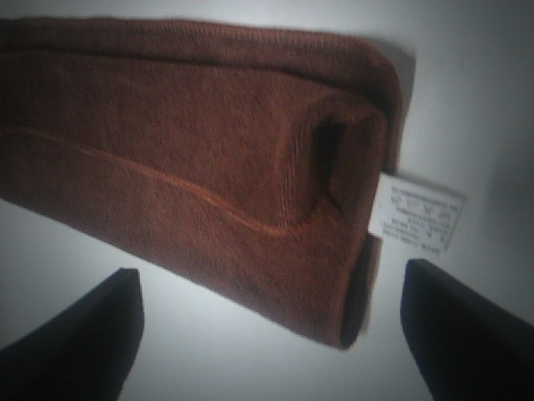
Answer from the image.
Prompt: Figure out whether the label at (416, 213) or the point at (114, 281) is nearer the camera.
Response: point at (114, 281)

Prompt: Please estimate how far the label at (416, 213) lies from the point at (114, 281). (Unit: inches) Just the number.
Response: 4.8

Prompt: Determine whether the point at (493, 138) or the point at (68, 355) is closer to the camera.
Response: point at (68, 355)

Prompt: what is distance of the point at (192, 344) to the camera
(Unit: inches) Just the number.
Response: 11.0

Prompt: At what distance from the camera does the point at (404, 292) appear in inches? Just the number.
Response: 4.0

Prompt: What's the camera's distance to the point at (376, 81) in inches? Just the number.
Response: 7.3

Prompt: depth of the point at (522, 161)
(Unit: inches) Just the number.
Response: 6.5

